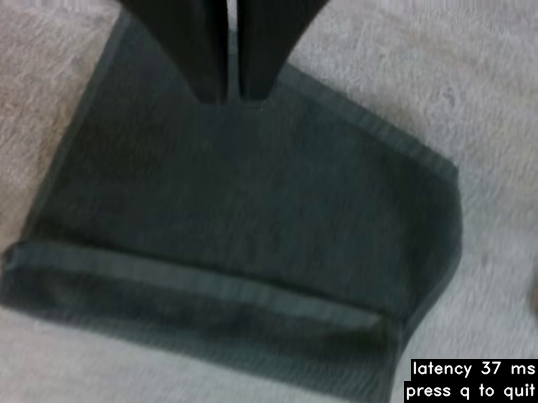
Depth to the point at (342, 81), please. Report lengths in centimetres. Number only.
35.9

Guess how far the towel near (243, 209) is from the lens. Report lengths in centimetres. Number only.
35.4

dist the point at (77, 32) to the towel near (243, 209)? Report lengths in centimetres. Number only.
15.4

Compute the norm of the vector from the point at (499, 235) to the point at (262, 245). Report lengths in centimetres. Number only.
18.8

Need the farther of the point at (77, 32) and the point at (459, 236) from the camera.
point at (459, 236)

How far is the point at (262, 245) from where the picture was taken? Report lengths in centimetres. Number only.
36.0

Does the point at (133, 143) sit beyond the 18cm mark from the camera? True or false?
True

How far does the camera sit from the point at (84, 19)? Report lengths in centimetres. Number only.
32.0

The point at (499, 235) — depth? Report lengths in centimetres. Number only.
40.0

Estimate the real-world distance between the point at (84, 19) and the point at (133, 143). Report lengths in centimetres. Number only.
8.1

